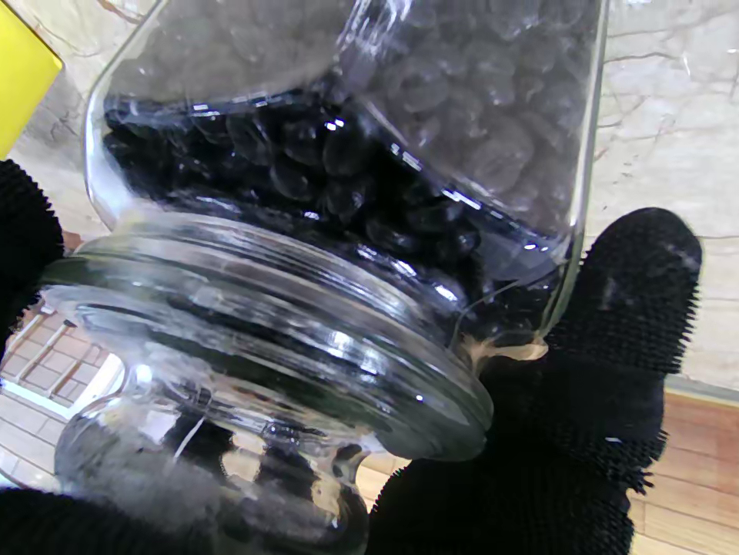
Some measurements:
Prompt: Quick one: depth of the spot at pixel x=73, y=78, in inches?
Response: approximately 9.1 inches

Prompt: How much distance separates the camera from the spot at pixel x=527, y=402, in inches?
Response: approximately 2.9 inches

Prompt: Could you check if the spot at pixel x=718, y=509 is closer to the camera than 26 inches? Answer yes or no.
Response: yes

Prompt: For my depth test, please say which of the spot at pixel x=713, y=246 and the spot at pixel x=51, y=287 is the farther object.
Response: the spot at pixel x=713, y=246

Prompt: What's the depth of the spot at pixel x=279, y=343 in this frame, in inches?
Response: approximately 2.4 inches

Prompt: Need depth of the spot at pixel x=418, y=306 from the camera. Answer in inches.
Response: approximately 2.7 inches

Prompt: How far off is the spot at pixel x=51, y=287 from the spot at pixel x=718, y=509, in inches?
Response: approximately 20.2 inches

